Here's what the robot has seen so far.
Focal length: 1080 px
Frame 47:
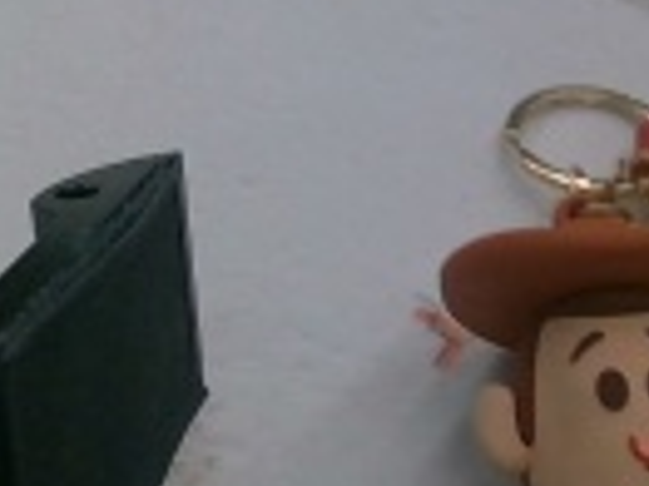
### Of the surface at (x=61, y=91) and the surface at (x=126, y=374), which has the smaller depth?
the surface at (x=126, y=374)

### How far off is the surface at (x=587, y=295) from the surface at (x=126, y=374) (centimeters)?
7.0 cm

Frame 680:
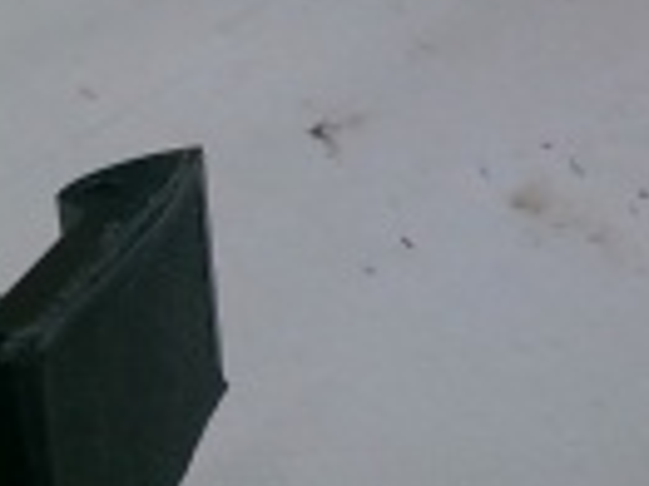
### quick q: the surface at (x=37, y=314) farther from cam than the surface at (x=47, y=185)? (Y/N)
N

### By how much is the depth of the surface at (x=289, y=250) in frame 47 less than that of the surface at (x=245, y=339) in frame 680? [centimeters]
3.7 cm

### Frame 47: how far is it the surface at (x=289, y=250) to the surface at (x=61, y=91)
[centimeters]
5.3 cm

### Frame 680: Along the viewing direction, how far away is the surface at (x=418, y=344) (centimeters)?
20.5 cm

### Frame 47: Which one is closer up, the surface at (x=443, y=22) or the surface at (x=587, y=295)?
the surface at (x=587, y=295)

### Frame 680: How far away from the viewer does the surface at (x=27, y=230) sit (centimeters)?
23.1 cm

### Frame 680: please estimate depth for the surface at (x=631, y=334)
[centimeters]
20.3 cm

